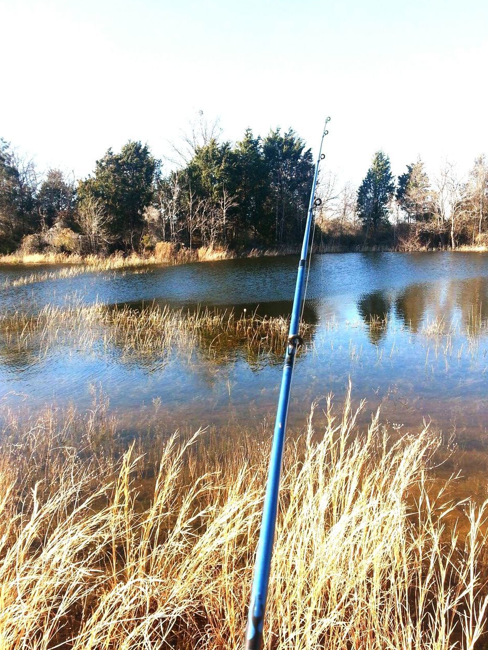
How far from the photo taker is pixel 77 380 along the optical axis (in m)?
8.47

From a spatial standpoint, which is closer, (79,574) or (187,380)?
(79,574)

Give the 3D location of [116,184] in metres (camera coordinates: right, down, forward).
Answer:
(-9.88, -10.93, 32.64)

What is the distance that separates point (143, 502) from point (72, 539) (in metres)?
2.08

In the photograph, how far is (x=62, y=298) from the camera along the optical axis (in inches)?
663

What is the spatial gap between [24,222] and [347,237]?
3026 cm

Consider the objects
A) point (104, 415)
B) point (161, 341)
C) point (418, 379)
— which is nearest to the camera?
point (104, 415)

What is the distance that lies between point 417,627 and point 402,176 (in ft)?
177

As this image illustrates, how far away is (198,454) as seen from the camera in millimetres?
5412

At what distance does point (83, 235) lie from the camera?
102 ft

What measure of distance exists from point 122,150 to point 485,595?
3639 cm

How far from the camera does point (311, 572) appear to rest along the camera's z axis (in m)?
2.65

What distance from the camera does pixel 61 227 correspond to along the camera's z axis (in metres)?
32.6

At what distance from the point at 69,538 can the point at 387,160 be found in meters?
51.8

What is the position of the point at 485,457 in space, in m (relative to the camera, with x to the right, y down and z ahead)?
(3.02, 1.65, 5.25)

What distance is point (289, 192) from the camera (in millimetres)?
41176

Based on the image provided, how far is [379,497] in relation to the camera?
3106 mm

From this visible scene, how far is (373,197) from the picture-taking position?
47217mm

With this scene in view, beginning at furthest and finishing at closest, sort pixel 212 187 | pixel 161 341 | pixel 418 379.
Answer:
pixel 212 187 → pixel 161 341 → pixel 418 379

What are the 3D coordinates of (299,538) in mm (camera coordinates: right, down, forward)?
(375, 1454, 2861)

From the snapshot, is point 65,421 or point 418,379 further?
point 418,379

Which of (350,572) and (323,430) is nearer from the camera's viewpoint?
(350,572)

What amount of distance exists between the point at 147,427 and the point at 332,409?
9.68 feet
